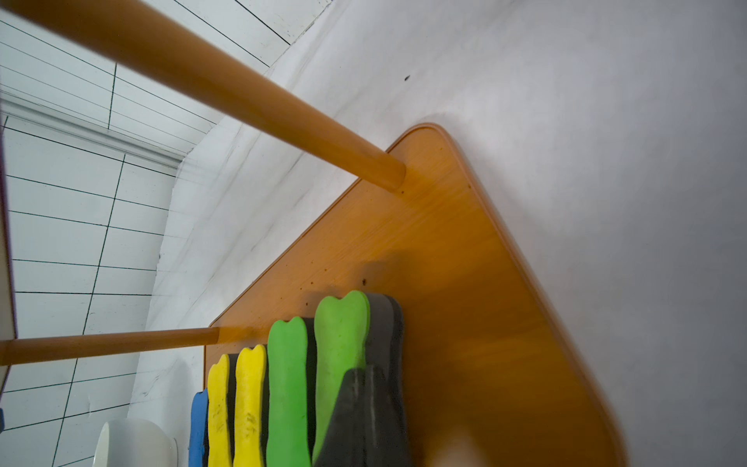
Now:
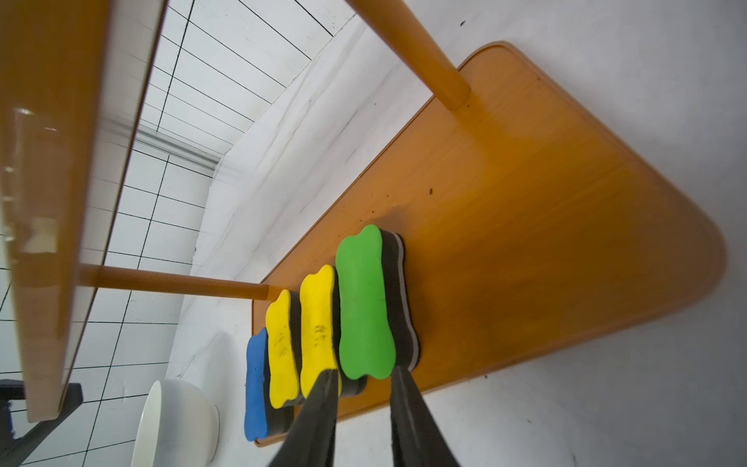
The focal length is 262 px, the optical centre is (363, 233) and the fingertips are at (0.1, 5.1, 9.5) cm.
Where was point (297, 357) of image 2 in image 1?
[231, 440]
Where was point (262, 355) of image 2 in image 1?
[203, 422]
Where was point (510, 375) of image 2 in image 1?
out of view
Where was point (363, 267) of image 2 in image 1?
[290, 366]
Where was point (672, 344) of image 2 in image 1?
out of view
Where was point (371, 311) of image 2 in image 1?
[293, 423]
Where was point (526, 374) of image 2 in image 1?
out of view
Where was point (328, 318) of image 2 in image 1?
[258, 410]
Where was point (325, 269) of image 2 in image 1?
[258, 350]
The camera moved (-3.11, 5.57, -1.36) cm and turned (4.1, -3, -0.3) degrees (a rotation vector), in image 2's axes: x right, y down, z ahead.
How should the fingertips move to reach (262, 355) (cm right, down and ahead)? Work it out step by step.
In image 1: (203, 422)
Lens distortion: small
Corrected for the turn = (203, 422) rotated by (-4.1, 3, 0.3) degrees = (212, 445)
Parallax in y = 445 - 355 = 90 px
Pixels from centre = 445 - 233 = 212 px
Depth = (focal length * move down - pixels from centre * move ahead) / parallax = (262 * 5.57 - 212 * (-1.36)) / 90 = (1459.34 - (-288.32)) / 90 = 1747.66 / 90 = 19.4 cm
Right of the camera ~ -7.5 cm
Down from the camera ~ 8.4 cm
Offset = (right, down, depth) - fingertips = (-7.5, 8.4, 19.4) - (0.1, 5.1, 9.5) = (-7.6, 3.3, 9.9) cm
Is that point where the fingertips would close? no
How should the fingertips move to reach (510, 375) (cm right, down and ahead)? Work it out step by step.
In image 1: out of view, so can't triangulate
Depth ~ 10.6 cm
Right of the camera ~ 6.0 cm
Down from the camera ~ 5.4 cm
Offset = (right, down, depth) - fingertips = (6.0, 5.4, 10.6) - (0.1, 5.1, 9.5) = (5.9, 0.3, 1.1) cm
Is that point where the fingertips would close? no
